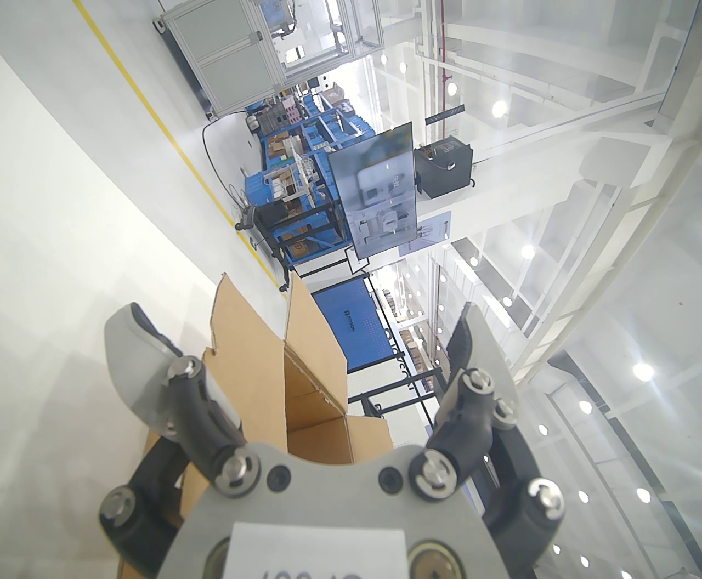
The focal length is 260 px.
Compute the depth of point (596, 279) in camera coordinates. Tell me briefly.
Roughly 4.09 metres from the viewpoint.
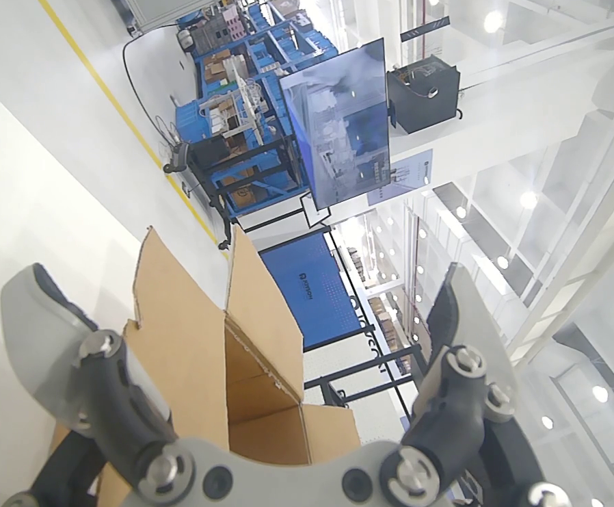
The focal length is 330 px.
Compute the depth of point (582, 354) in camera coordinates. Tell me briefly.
Roughly 5.11 metres from the viewpoint.
